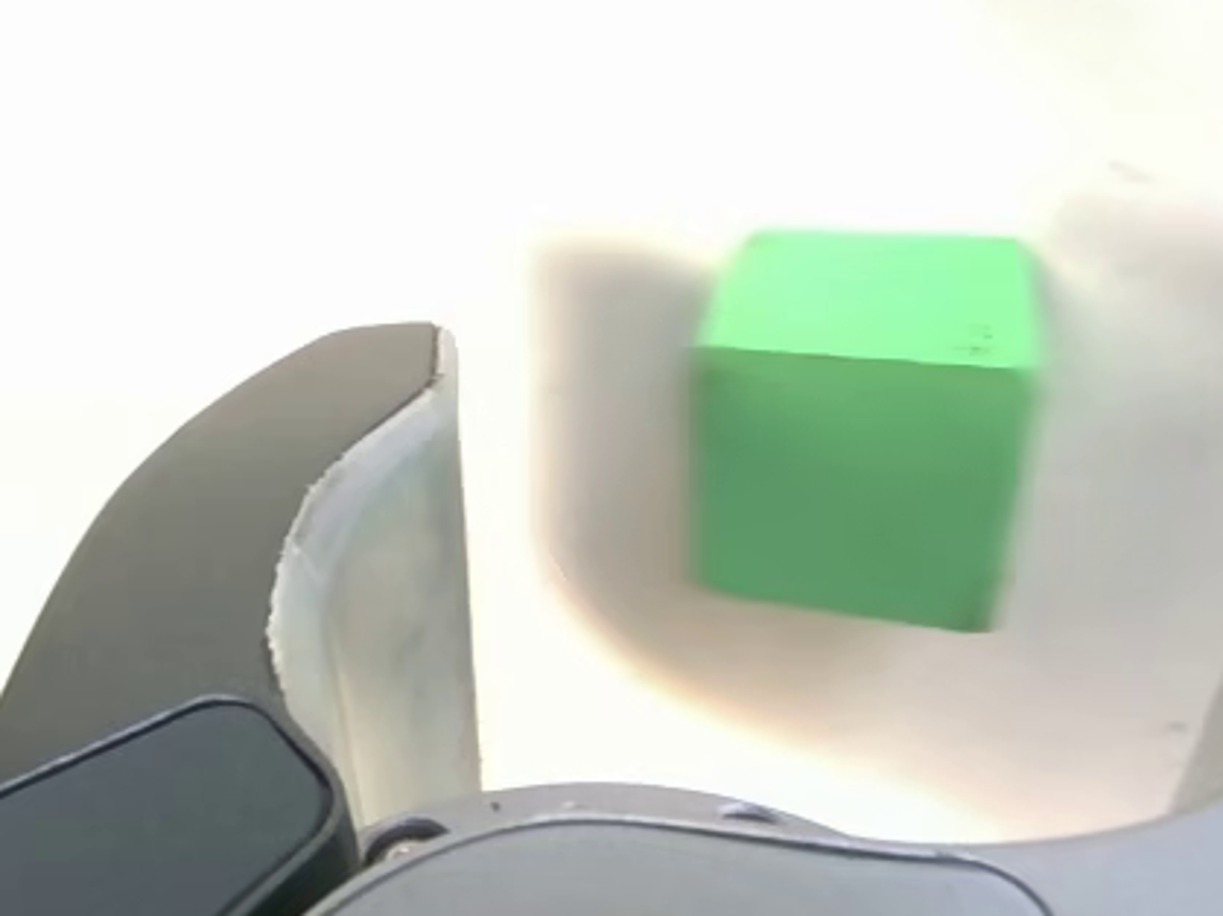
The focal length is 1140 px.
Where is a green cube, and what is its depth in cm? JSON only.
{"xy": [868, 366], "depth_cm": 13.9}
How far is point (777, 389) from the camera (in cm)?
14.4
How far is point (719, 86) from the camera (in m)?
0.166
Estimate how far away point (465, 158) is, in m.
0.186
